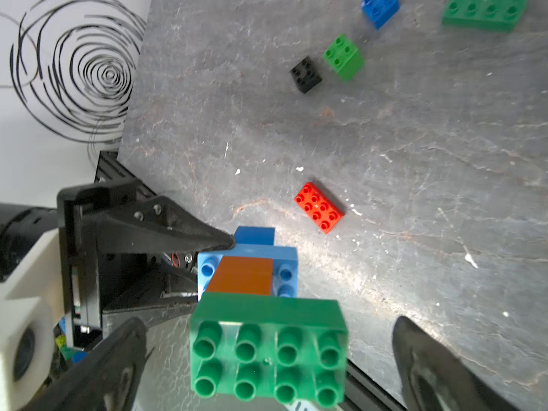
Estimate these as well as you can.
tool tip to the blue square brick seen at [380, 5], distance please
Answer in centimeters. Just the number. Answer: 34.4
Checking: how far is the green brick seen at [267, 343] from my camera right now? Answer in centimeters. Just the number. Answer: 10.0
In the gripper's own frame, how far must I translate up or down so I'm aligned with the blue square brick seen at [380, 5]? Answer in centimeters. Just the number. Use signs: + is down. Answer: -13.2
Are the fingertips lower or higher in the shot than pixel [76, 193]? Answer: lower
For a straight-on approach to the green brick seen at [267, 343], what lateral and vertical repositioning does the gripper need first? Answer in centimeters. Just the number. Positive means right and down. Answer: (-0.1, +0.9)
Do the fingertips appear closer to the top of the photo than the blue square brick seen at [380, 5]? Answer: no
